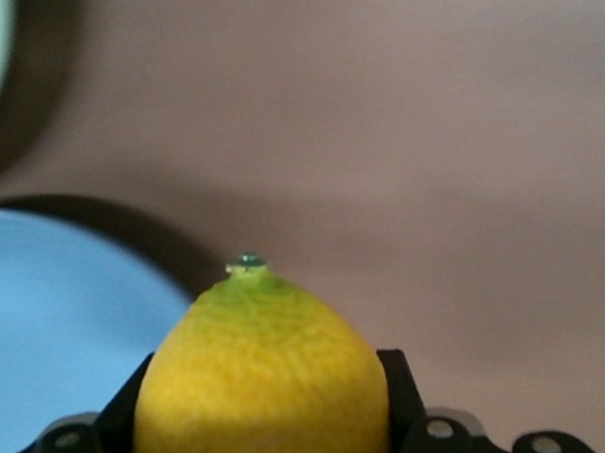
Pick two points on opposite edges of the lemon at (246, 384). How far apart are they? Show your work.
Real span ≈ 5.2 cm
Endpoints: (142, 384), (386, 384)
Span in the image = 386 − 142 = 244 px
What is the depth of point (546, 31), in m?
0.211
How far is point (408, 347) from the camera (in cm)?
25.9
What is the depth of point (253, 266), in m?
0.138
